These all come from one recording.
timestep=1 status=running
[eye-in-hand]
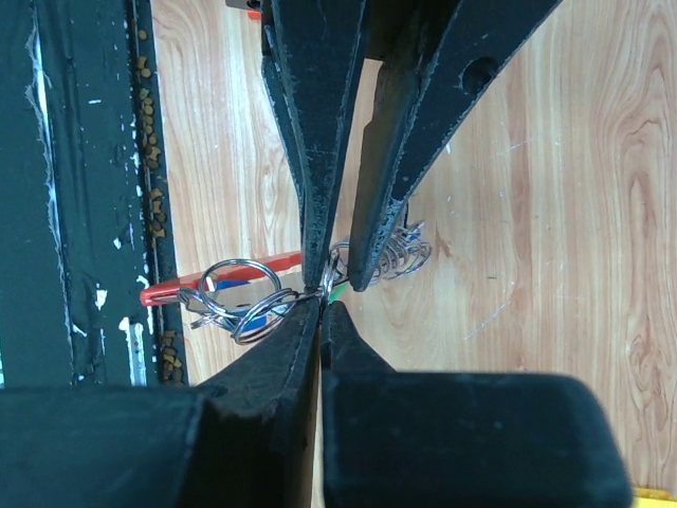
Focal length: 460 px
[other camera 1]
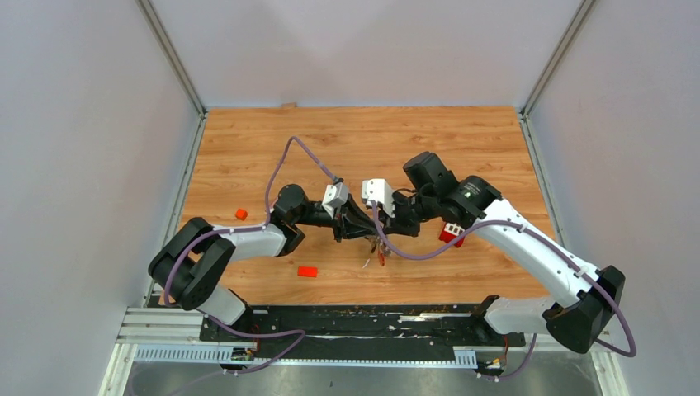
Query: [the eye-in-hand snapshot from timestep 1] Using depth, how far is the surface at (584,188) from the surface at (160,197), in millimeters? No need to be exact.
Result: 330
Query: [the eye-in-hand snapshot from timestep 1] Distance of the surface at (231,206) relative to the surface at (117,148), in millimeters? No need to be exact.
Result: 94
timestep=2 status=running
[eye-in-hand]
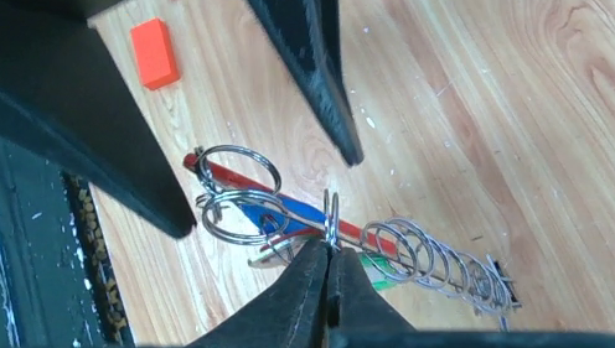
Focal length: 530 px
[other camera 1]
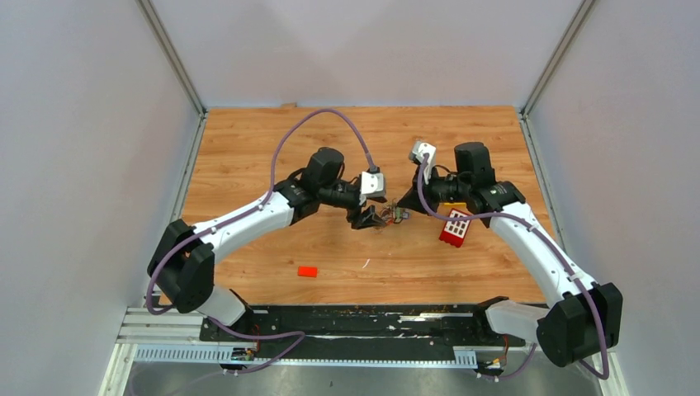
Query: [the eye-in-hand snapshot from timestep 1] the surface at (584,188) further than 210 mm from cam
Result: Yep.
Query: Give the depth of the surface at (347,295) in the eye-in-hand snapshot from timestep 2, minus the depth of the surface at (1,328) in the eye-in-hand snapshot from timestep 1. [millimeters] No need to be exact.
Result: -240
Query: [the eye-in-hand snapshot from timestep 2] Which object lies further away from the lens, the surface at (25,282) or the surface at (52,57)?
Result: surface at (25,282)
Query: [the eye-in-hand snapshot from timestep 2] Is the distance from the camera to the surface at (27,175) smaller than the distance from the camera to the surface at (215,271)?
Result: Nope.
